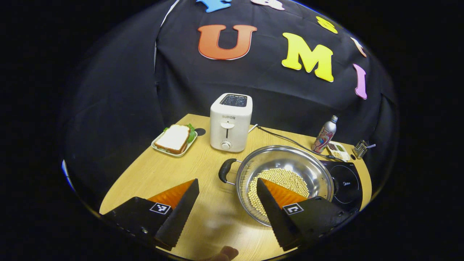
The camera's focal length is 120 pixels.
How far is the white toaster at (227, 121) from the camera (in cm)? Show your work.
Actual size ≈ 10.9 cm
Edges: (210, 119), (249, 125)
Size in pixels = √((249 - 210)² + (125 - 119)²) = 39 px
Depth = focal length · actual size / size in pixels = 120 · 10.9 / 39 = 33.5 cm
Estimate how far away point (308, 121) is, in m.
0.617
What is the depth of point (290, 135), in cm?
50.1
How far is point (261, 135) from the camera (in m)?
0.476
